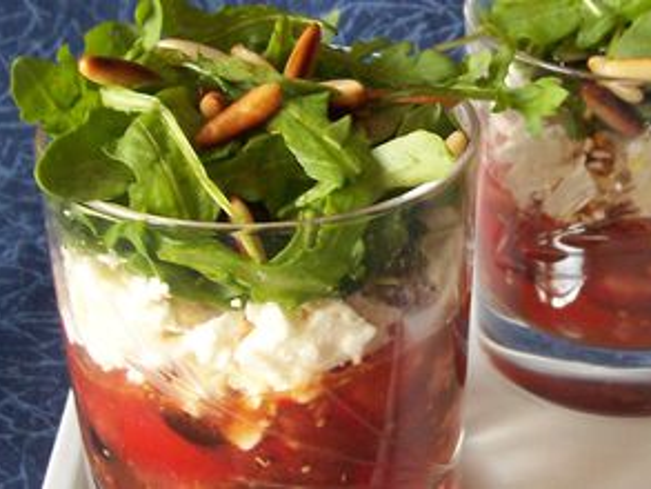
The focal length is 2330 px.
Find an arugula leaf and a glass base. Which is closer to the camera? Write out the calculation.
Arugula leaf: pixel (163, 161), depth ≈ 36.8 cm
Glass base: pixel (621, 367), depth ≈ 48.7 cm
Comparison: 36.8 < 48.7
Answer: arugula leaf
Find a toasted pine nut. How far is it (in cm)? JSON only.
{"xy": [636, 67], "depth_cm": 43.9}
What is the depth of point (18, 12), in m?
0.602
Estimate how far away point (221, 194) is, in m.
0.362
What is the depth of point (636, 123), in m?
0.444
